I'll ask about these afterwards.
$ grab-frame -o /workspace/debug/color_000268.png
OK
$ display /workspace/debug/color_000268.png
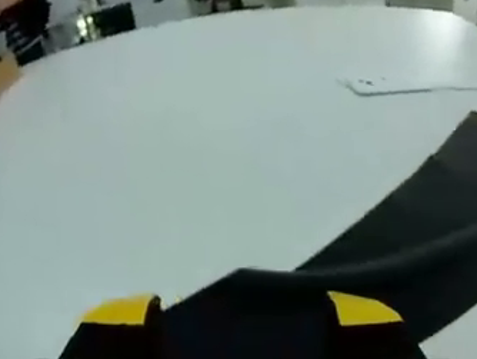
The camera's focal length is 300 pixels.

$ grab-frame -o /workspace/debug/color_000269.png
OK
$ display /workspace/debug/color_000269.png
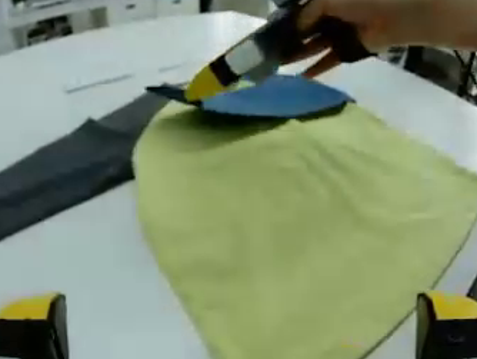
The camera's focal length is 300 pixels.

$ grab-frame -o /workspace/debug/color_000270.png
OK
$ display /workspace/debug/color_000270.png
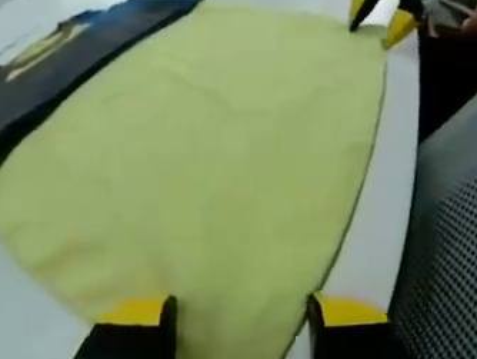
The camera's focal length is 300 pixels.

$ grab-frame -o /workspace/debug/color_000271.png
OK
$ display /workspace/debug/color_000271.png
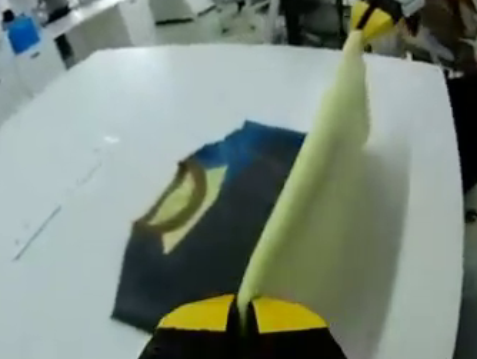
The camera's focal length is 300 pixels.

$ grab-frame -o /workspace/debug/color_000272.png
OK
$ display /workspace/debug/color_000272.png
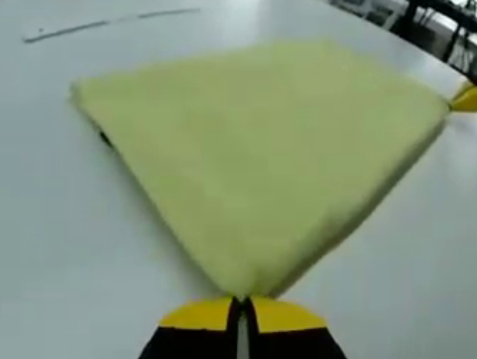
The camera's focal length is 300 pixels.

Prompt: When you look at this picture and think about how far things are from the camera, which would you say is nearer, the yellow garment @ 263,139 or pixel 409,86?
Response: the yellow garment @ 263,139

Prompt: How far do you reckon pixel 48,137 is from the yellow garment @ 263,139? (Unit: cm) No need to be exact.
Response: roughly 16cm

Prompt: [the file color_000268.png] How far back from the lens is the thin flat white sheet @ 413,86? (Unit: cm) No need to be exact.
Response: roughly 39cm

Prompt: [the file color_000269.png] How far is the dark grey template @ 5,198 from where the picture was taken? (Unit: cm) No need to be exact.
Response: roughly 24cm

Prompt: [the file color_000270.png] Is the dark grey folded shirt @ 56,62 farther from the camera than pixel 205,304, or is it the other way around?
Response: the dark grey folded shirt @ 56,62

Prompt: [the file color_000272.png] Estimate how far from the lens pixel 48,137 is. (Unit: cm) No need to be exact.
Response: roughly 19cm

